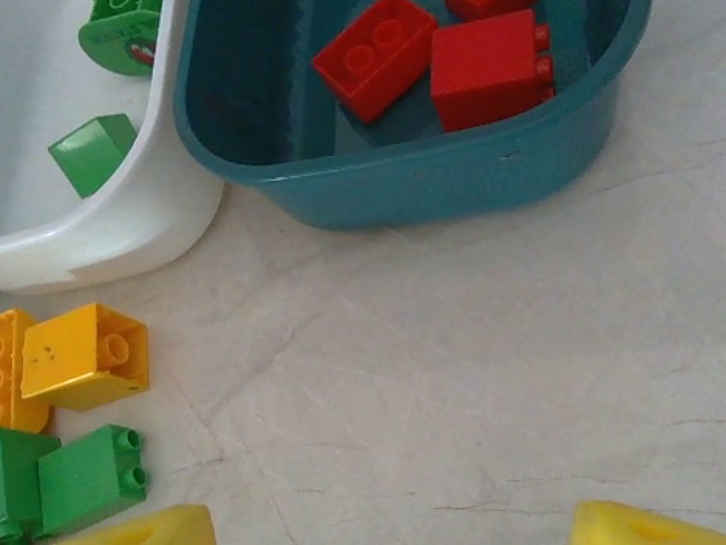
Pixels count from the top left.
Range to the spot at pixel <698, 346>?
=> Roughly 7.5 in.
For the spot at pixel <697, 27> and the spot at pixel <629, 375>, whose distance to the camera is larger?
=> The spot at pixel <697, 27>.
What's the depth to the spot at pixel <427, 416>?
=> Roughly 8.4 in.
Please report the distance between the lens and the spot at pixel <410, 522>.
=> Roughly 7.9 in.
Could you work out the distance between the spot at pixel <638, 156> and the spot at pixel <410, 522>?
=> Roughly 6.1 in.
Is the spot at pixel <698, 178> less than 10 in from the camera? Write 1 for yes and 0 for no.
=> 1
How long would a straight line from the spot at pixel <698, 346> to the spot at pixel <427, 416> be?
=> Roughly 3.6 in.
